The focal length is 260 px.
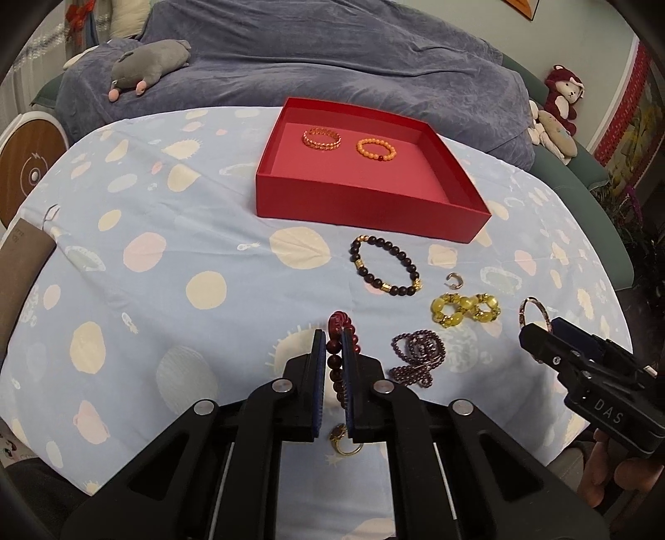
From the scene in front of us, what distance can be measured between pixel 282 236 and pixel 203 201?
0.094 meters

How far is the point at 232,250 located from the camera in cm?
20.5

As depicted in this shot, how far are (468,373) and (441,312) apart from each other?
0.059 metres

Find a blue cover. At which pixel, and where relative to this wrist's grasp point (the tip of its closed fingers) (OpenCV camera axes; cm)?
[332,61], offset (-0.2, -98.0, 74.7)

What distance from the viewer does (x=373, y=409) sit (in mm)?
70

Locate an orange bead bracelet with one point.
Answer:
(376, 149)

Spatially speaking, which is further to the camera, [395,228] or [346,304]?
[395,228]

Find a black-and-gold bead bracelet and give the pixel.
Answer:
(386,266)

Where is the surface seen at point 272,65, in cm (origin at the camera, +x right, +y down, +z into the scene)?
(-25.3, -85.4, 79.1)

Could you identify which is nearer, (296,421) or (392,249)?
(296,421)

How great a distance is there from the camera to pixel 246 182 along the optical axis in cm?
25.9

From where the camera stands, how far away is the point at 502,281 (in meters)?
0.247

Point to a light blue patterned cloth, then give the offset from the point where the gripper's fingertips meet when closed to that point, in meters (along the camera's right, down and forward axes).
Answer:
[165, 257], offset (-0.145, -0.046, 0.057)

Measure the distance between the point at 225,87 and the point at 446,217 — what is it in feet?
2.769

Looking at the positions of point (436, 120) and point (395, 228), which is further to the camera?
point (436, 120)

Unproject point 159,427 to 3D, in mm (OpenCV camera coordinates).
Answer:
(-114, 103, 115)

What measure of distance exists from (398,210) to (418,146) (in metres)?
0.249

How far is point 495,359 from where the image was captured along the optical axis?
0.189 metres

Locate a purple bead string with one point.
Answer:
(418, 352)

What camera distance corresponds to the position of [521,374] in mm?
182

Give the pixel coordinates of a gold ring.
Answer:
(343,441)

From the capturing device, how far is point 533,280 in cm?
26.2

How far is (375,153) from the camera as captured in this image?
1.134 feet
